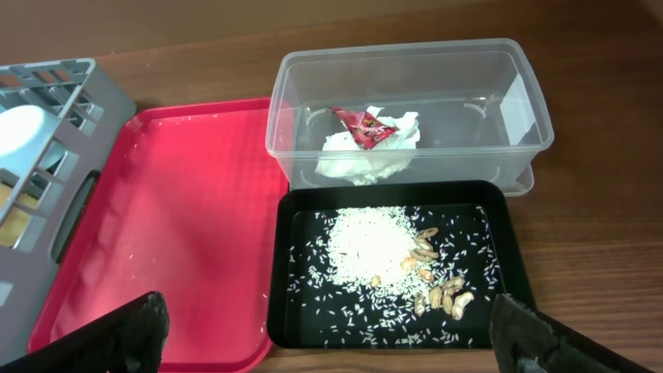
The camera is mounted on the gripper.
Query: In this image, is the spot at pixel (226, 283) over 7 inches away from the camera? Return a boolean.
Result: True
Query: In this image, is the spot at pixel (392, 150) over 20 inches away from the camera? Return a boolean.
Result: False
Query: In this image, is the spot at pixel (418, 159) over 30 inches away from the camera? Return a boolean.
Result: False
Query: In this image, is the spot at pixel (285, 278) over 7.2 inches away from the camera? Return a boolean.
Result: True
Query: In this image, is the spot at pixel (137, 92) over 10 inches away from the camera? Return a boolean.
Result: True
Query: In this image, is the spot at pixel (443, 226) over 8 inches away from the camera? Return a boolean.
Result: True
